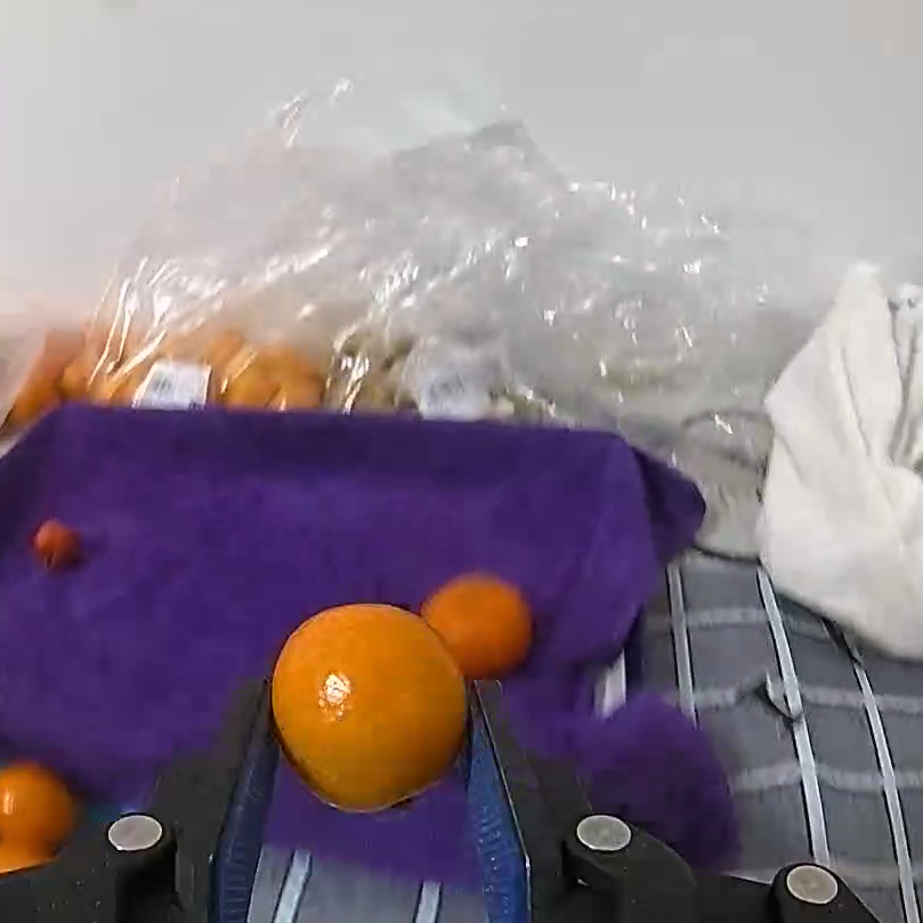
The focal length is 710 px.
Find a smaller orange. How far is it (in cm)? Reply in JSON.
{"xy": [478, 612], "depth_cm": 24.3}
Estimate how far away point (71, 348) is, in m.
0.475
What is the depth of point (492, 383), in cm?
37.1
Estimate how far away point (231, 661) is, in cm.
27.3
